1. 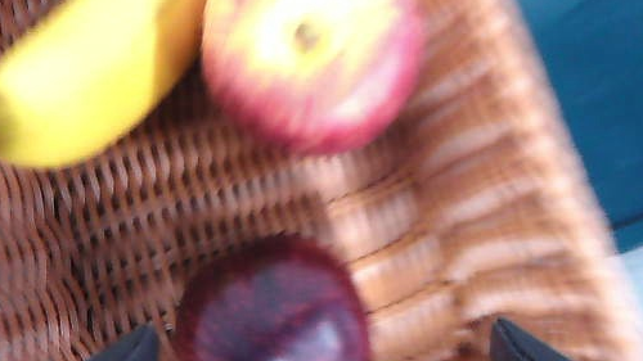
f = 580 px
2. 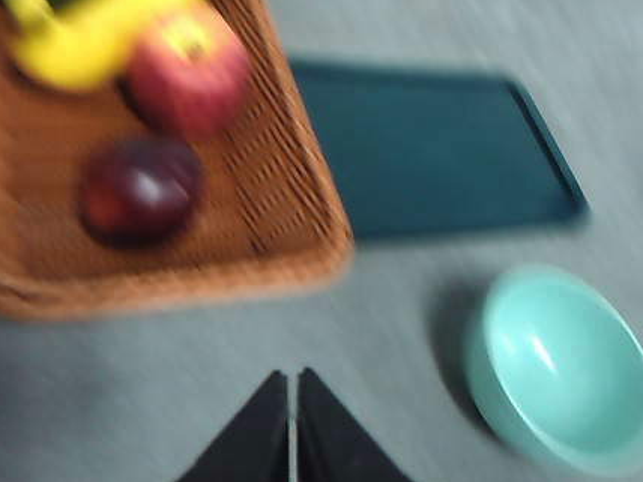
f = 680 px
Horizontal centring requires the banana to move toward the right.
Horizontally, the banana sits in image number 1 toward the left.
